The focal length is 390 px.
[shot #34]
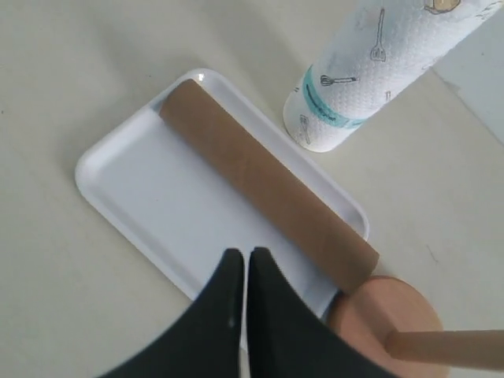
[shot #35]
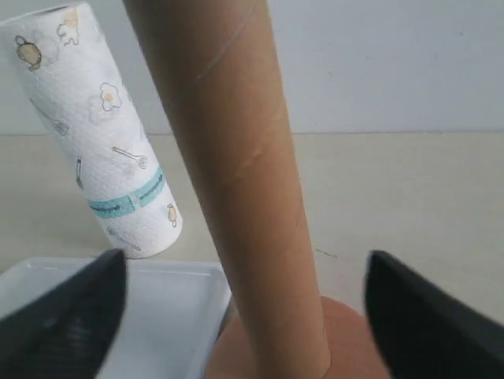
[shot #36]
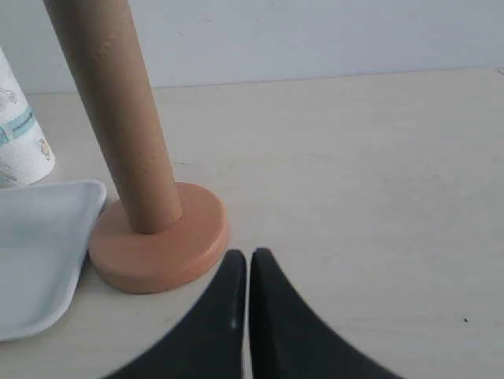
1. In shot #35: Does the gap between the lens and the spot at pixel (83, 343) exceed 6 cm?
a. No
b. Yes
b
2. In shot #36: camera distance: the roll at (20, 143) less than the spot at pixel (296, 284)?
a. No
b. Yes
a
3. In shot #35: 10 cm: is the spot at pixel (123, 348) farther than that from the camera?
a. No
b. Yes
b
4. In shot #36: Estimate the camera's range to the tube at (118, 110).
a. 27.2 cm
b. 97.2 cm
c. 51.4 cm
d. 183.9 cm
a
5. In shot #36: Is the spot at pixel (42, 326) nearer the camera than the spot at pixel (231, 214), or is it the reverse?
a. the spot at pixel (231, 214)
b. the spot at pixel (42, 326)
b
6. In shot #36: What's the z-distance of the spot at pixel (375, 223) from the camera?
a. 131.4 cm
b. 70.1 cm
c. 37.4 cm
c
